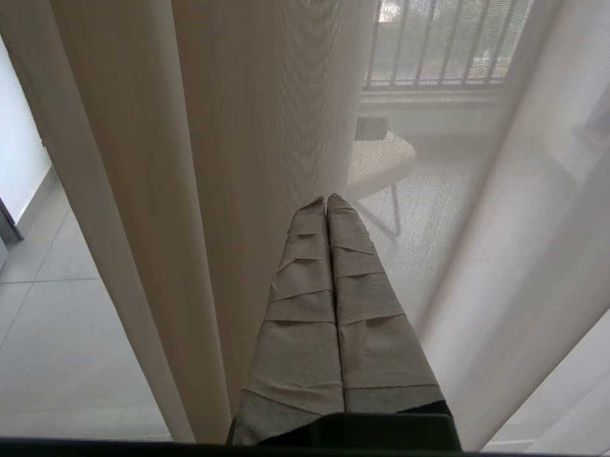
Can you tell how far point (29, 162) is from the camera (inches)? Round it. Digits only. 68
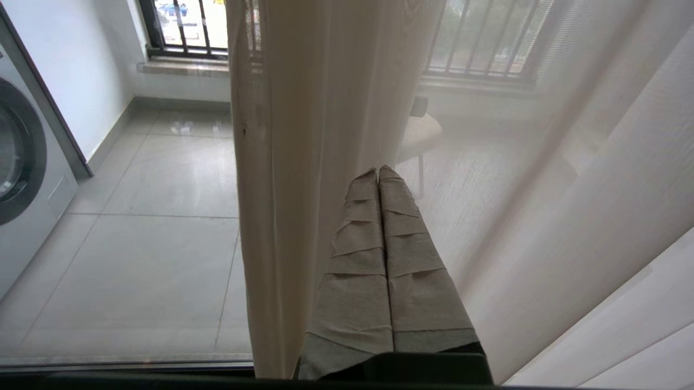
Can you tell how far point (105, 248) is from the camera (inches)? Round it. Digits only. 53
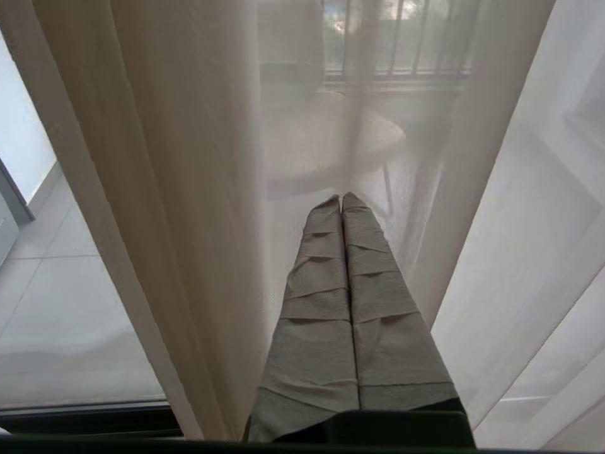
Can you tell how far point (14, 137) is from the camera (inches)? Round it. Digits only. 65
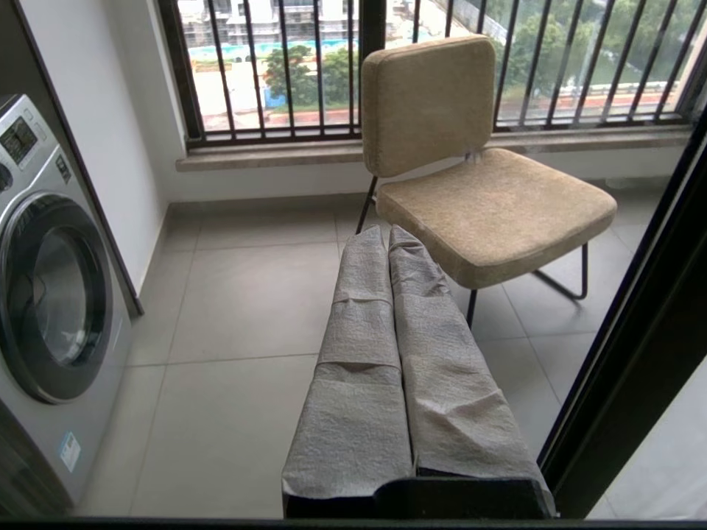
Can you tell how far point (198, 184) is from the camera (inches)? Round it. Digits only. 80
